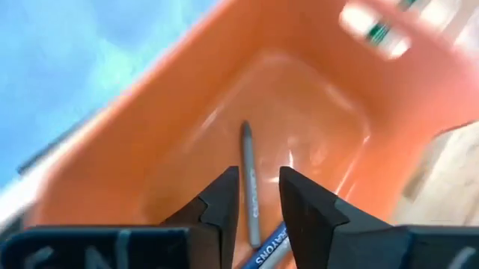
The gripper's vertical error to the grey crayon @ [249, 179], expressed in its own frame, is 0.032m down.
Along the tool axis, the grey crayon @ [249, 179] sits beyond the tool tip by 0.055m.
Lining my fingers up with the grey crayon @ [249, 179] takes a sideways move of 0.004m left.
